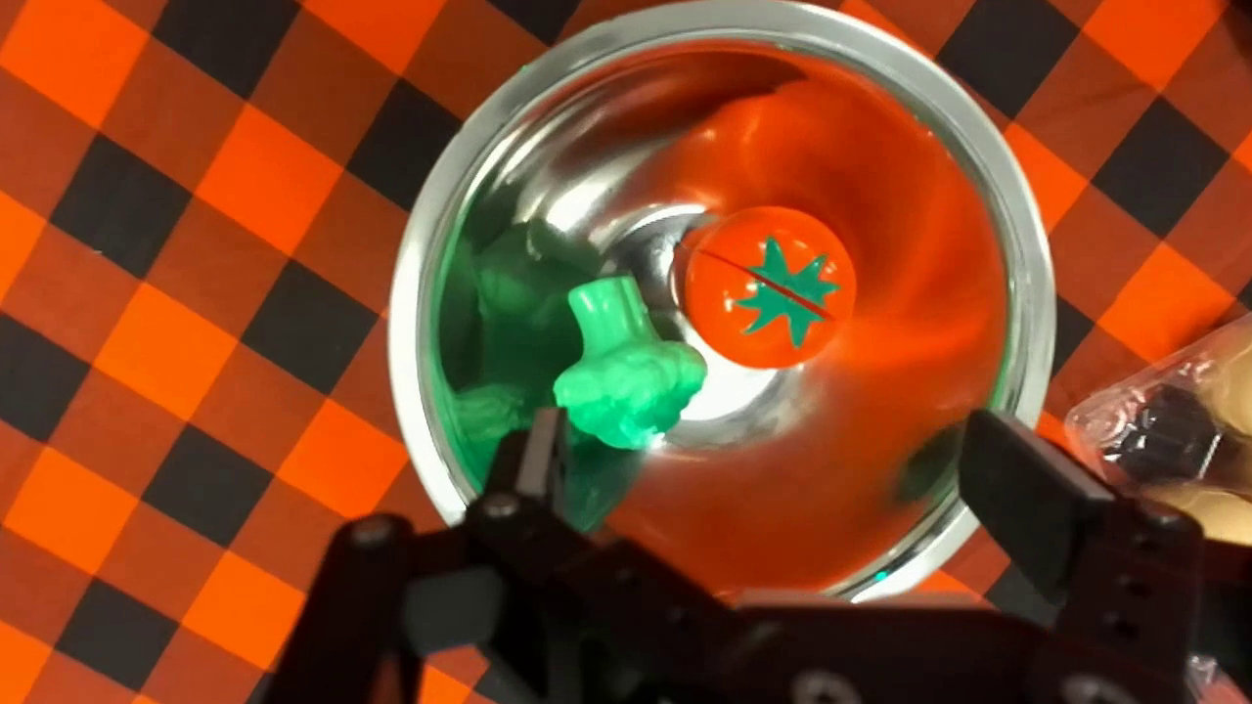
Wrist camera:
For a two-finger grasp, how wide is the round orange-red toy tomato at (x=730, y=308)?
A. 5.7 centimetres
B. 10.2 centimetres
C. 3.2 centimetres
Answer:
A
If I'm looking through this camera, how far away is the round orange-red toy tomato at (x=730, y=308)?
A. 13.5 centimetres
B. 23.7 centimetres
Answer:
B
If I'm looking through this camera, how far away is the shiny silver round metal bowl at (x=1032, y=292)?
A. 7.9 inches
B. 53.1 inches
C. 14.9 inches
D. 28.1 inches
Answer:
A
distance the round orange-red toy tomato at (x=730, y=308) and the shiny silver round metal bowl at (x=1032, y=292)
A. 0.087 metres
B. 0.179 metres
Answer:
A
